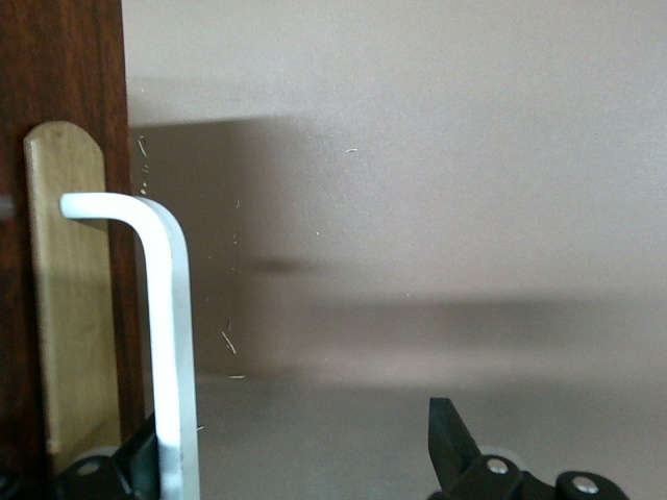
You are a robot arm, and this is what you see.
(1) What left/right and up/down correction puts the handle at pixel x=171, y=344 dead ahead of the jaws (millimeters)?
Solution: left by 35 mm / up by 42 mm
